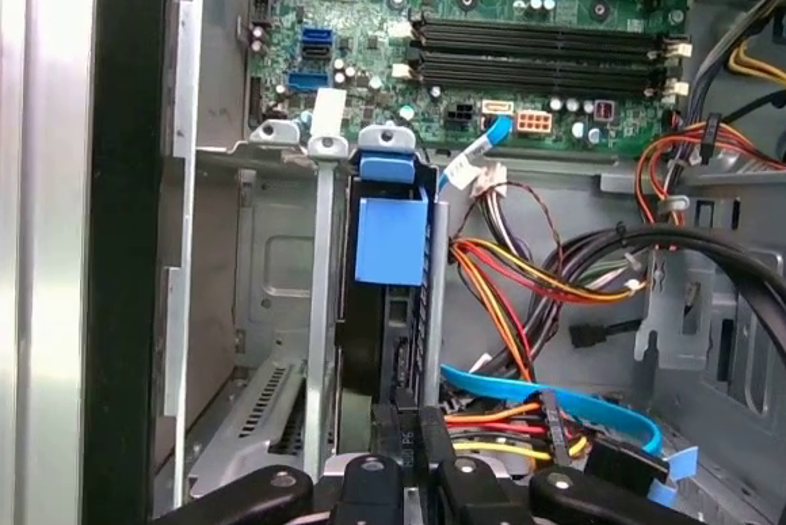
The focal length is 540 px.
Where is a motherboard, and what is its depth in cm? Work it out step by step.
Position in the image: (447, 4)
Edge pixels: (251, 8), (683, 26)
Size in the image = √((683 - 251)² + (26 - 8)²) = 432 px
Physical size ≈ 24.5 cm
Depth = focal length × physical size / size in the image = 540 × 24.5 / 432 = 30.6 cm
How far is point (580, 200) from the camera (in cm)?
32.1
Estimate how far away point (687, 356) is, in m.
0.271
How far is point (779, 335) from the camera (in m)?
0.205
